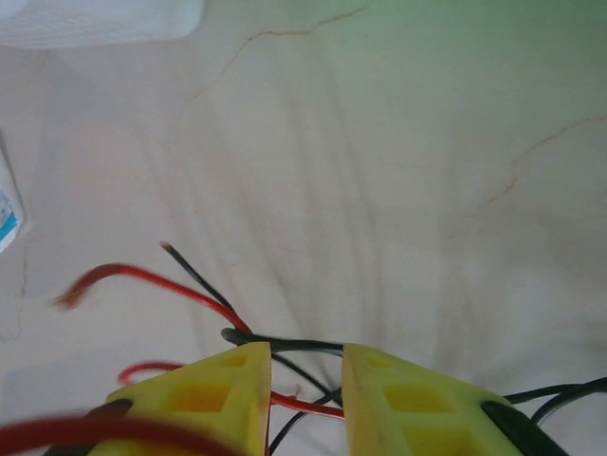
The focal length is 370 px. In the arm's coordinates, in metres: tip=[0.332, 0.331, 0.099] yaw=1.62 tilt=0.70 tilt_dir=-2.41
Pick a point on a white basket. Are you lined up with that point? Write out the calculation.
White basket: pixel (112, 16)
Where the gripper would land, going straight down: (394, 313)
Error right in the image ≈ -0.124 m
Error up in the image ≈ 0.144 m
Image right, in the arm's axes = (cos(yaw), sin(yaw)) = (cos(1.62), sin(1.62)) = (-0.049, 0.999)
Image up, in the arm's axes = (-sin(yaw), cos(yaw)) = (-0.999, -0.049)
Move = error right * image right + error up * image up = -0.124 * (-0.049, 0.999) + 0.144 * (-0.999, -0.049) = (-0.138, -0.131) m
Target = tip + move = (0.332, 0.331) + (-0.138, -0.131) = (0.194, 0.200) m
Length of the move = sqrt((-0.138)^2 + (-0.131)^2) = 0.190 m
Lined up (within 0.02 m)? 0.190 >= 0.02, so no
